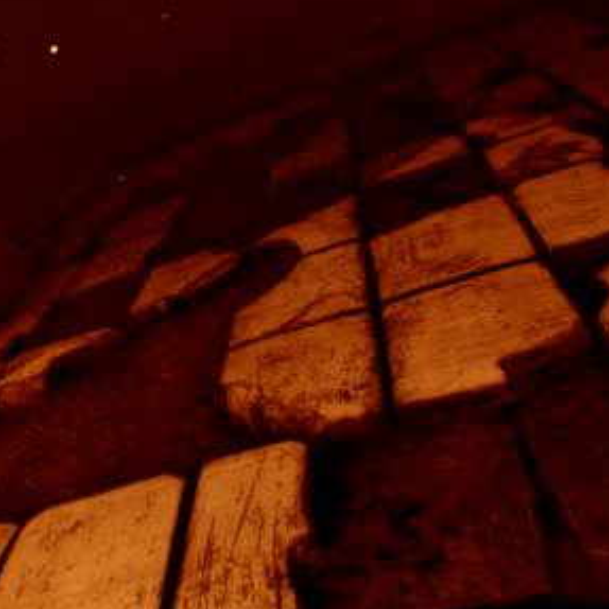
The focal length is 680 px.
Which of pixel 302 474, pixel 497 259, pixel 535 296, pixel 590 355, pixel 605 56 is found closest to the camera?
pixel 302 474

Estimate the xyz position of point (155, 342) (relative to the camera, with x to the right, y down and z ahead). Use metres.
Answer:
(-0.64, 0.15, 2.86)

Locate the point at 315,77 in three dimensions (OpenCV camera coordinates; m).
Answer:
(0.08, -2.05, 5.96)

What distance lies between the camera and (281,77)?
6.64 m

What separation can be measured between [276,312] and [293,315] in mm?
79

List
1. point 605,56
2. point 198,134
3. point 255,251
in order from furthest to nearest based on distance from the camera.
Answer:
point 198,134 > point 605,56 > point 255,251

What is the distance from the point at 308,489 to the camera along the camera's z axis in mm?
1710

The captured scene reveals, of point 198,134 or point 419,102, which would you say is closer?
point 419,102

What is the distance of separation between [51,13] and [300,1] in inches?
150

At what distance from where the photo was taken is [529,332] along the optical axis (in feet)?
6.26

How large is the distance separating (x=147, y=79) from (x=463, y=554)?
10136 mm

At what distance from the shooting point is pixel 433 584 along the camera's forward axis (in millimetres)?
1481

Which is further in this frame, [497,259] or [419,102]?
[419,102]

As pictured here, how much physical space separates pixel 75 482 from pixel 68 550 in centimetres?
48

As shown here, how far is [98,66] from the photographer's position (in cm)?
1025

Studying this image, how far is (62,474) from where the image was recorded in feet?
7.58

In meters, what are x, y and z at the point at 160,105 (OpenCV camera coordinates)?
(-1.84, -2.53, 8.30)

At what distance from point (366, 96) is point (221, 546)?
4.40 metres

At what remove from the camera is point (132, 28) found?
9963 mm

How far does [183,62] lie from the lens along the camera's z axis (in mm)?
10203

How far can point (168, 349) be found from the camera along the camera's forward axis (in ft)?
9.09

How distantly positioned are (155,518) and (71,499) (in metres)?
0.55

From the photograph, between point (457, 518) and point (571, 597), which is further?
point (457, 518)
